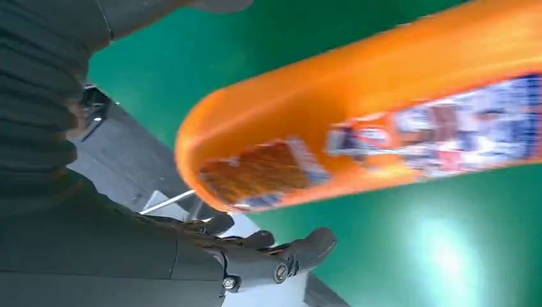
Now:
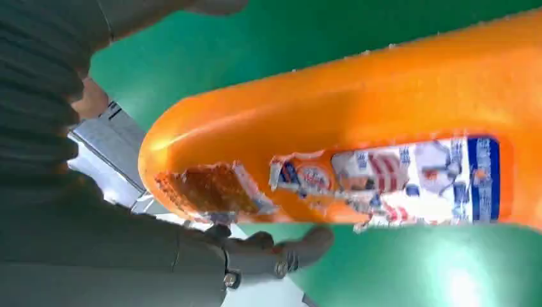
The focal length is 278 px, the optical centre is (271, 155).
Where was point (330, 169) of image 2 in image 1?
[391, 128]
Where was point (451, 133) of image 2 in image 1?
[502, 77]
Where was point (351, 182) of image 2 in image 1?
[411, 137]
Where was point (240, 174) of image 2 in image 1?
[294, 148]
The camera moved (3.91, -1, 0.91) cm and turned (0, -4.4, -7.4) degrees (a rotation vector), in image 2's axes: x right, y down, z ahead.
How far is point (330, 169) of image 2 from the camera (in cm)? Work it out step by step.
Match in image 1: (391, 128)
Lens distortion: small
Corrected for the turn = (391, 128) rotated by (0, 4.4, 7.4) degrees = (420, 145)
Disparity in x = 420 - 330 = 90 px
Pixels from centre = 420 - 271 = 149 px
Depth = (focal length * move right - pixels from centre * move ahead) / disparity = (278 * 3.91 - 149 * 0.91) / 90 = (1086.98 - 135.59) / 90 = 951.39 / 90 = 10.6 cm
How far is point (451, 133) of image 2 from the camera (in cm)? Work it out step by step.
Match in image 1: (502, 77)
Lens distortion: small
Corrected for the turn = (502, 77) rotated by (0, 4.4, 7.4) degrees = (550, 105)
Disparity in x = 550 - 451 = 99 px
Pixels from centre = 550 - 271 = 279 px
Depth = (focal length * move right - pixels from centre * move ahead) / disparity = (278 * 3.91 - 279 * 0.91) / 99 = (1086.98 - 253.89) / 99 = 833.09 / 99 = 8.4 cm
